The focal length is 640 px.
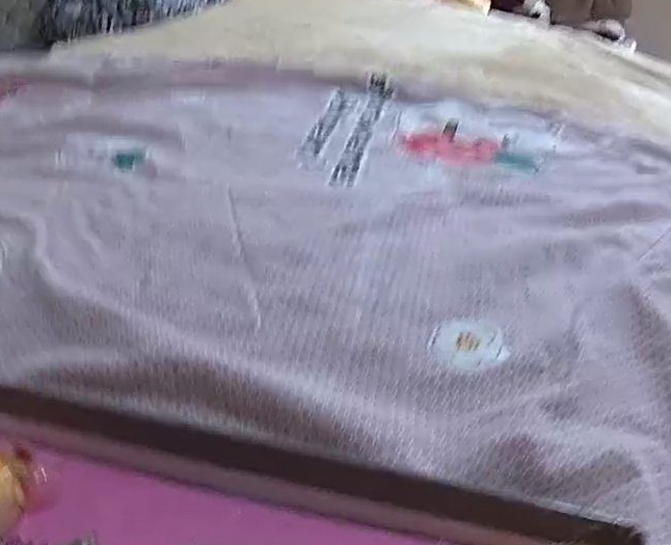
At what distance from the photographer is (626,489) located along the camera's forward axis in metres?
0.224

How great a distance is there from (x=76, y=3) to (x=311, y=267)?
0.875 m

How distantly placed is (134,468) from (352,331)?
0.385ft

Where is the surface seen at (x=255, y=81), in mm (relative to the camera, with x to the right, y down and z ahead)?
(-77, -192, 609)

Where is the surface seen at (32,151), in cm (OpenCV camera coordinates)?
(-23.3, -10.7, 45.9)

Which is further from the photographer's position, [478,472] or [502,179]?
[502,179]

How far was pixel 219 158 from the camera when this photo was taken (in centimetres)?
44.7

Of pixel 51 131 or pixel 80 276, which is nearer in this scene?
pixel 80 276

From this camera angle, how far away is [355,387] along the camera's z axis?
0.268m

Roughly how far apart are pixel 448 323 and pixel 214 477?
0.138 m

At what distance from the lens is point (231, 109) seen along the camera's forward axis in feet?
1.755

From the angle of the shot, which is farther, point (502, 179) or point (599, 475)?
point (502, 179)

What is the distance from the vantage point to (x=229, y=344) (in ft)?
0.936

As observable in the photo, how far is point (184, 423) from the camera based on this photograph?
21.4 centimetres

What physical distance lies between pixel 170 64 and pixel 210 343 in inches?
19.01

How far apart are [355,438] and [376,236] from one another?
15.0cm

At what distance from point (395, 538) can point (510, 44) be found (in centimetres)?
97.5

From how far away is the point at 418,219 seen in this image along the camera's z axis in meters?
0.383

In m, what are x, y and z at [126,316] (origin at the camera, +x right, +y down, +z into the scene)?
(-0.096, 0.017, 0.285)

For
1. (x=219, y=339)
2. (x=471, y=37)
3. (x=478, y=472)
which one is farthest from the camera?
(x=471, y=37)

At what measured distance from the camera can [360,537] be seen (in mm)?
206

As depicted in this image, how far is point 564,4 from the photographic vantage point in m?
2.099

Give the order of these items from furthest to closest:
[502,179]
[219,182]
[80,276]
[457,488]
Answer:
[502,179]
[219,182]
[80,276]
[457,488]
